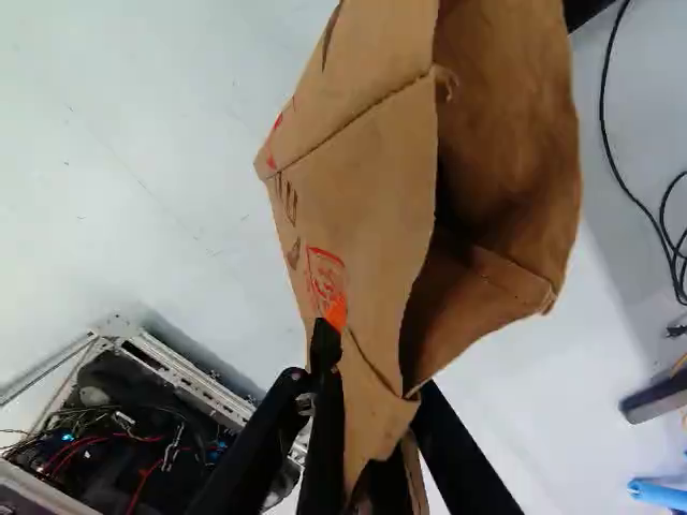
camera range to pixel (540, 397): 634 millimeters
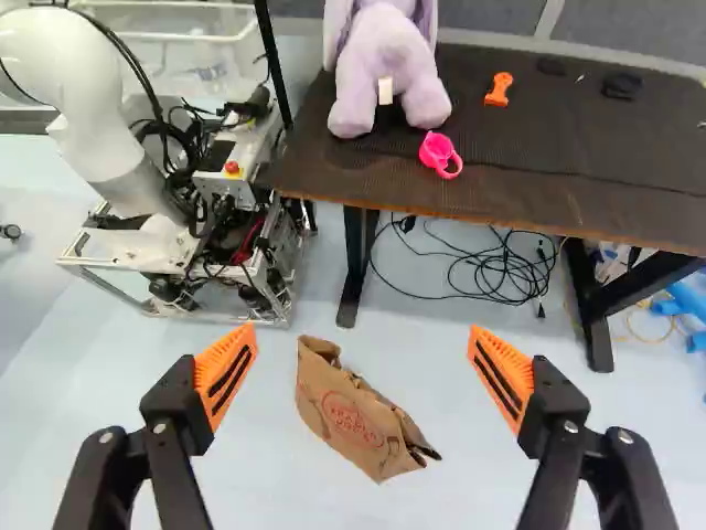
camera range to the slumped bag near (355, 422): 646 millimeters
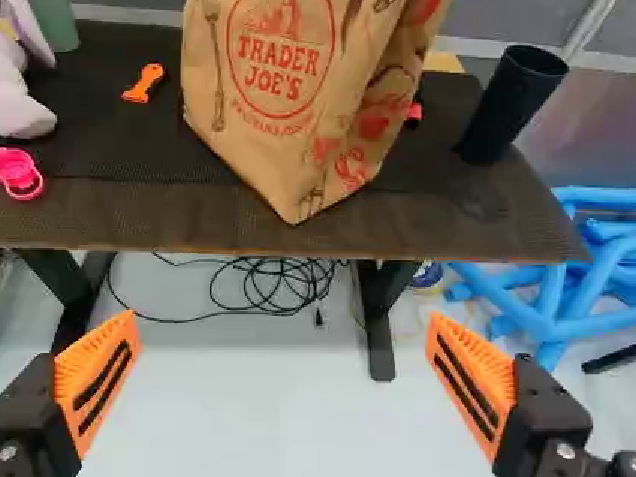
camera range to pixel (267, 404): 949 millimeters
